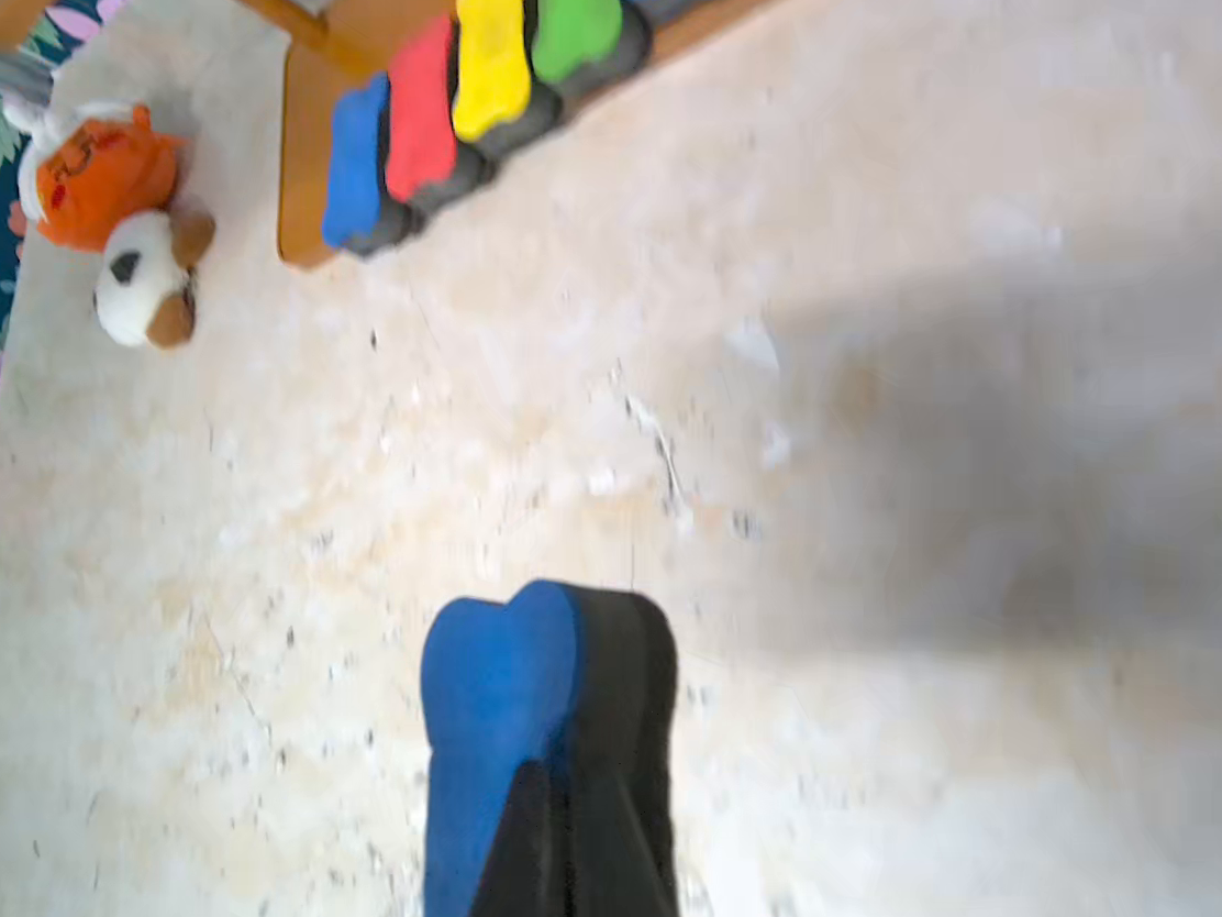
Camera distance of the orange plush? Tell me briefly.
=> The distance between the lens and the orange plush is 449 mm.
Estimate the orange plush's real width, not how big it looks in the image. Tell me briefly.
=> The estimated width of the orange plush is 60 mm.
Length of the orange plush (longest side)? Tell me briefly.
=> Lengthwise, the orange plush comes in at around 91 mm.
